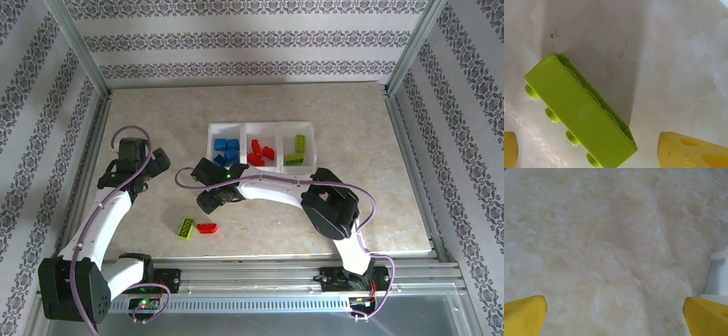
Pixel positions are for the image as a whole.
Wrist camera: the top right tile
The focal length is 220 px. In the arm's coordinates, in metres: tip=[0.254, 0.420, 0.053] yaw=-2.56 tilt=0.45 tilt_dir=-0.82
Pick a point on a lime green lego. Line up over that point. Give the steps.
Lime green lego: at (580, 111)
Where the gripper would land: (589, 134)
Gap right in the picture ≈ -0.005 m
Gap up in the picture ≈ 0.011 m
Picture right, in the arm's axes = (cos(yaw), sin(yaw)) = (cos(-2.56), sin(-2.56)) = (-0.836, -0.549)
Picture up, in the arm's axes = (-sin(yaw), cos(yaw)) = (0.549, -0.836)
Move = gap right × picture right + gap up × picture up = -0.005 × (-0.836, -0.549) + 0.011 × (0.549, -0.836) = (0.010, -0.006) m
Goal = tip + move = (0.254, 0.420) + (0.010, -0.006) = (0.264, 0.414) m
Length of the move = √(0.010² + (-0.006)²) = 0.012 m
Lined up before moving (within 0.02 m)? 0.012 < 0.02, so yes
